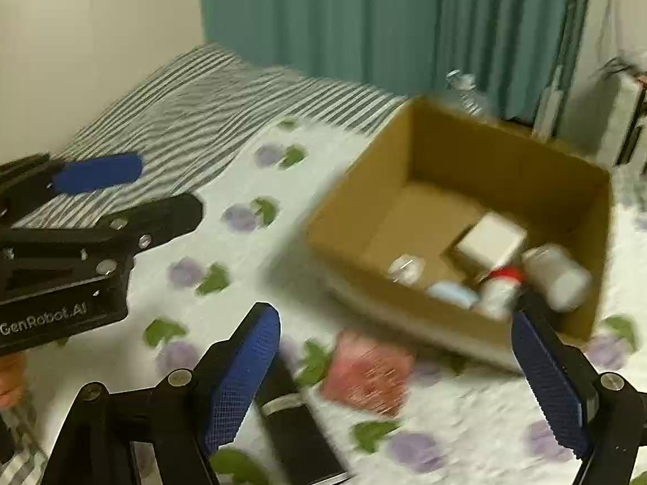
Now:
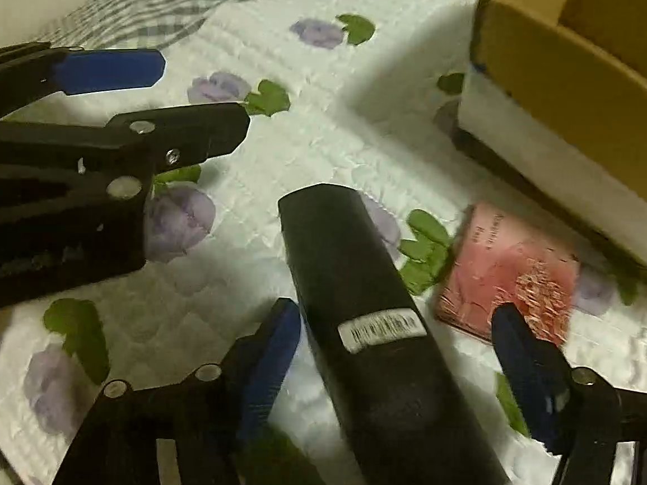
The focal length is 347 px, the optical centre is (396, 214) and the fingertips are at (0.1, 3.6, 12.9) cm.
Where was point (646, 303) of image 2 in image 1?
[475, 372]
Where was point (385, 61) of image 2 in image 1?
[286, 236]
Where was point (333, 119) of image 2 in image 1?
[256, 288]
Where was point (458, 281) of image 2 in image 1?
[331, 377]
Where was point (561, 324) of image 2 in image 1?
[397, 395]
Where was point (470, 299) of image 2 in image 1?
[338, 386]
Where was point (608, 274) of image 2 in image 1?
[440, 359]
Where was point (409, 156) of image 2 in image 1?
[302, 307]
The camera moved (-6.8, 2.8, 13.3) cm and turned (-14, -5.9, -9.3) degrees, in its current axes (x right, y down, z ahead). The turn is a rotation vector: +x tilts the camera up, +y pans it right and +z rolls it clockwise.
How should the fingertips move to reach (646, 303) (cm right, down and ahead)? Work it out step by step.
Match in image 1: (475, 372)
Lens distortion: too large to triangulate
Depth by eye ≈ 15.8 cm
Right of the camera ≈ 14.6 cm
Down from the camera ≈ 5.2 cm
From the fingertips = (right, down, depth) - fingertips = (14.6, 5.2, 15.8) - (0.1, 3.6, 12.9) = (14.5, 1.6, 2.9) cm
If I closed now, would that point be between the fingertips? no
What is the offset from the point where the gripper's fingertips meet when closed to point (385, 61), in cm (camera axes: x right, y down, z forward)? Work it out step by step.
Match in image 1: (286, 236)
Lens distortion: too large to triangulate
Depth by eye ≈ 22.6 cm
Right of the camera ≈ -0.8 cm
Down from the camera ≈ -10.8 cm
From the fingertips = (right, down, depth) - fingertips = (-0.8, -10.8, 22.6) - (0.1, 3.6, 12.9) = (-0.9, -14.4, 9.7) cm
If I closed now, would that point be between the fingertips? no
